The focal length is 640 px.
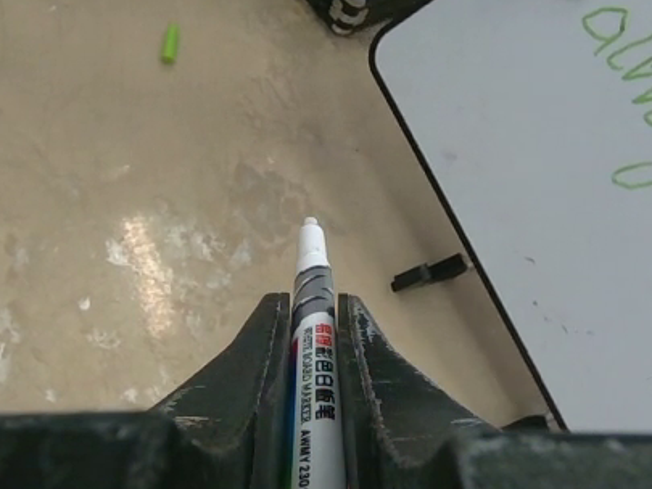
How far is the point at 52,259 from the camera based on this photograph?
0.48 meters

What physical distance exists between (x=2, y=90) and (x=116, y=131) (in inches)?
3.91

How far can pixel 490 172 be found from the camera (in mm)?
439

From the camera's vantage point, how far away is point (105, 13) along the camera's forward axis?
0.60 meters

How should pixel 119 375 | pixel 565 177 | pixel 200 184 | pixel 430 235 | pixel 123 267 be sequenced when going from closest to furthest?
pixel 565 177 → pixel 119 375 → pixel 123 267 → pixel 200 184 → pixel 430 235

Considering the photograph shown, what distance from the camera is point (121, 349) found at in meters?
0.47

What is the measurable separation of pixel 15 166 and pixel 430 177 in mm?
330

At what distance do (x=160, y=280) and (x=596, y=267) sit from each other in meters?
0.32

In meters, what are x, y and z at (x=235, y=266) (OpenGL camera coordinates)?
(-0.075, -0.018, -0.528)

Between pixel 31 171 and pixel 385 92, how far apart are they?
0.951 ft

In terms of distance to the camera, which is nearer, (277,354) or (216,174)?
(277,354)

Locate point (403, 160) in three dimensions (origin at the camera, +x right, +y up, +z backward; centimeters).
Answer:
(7.7, 8.5, -63.5)

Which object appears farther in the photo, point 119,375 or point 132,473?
point 119,375

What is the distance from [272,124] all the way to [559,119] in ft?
0.92

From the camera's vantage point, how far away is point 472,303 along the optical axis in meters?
0.58

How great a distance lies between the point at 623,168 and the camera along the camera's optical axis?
402 mm

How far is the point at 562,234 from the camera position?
0.42 metres

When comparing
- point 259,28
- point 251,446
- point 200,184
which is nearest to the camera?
point 251,446

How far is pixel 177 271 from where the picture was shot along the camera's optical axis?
0.51 m

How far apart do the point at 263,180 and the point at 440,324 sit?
0.668 ft

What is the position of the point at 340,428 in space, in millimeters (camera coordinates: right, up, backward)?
(2, -31, -108)

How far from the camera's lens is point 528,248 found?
0.44 meters

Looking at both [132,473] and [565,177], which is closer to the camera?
[132,473]
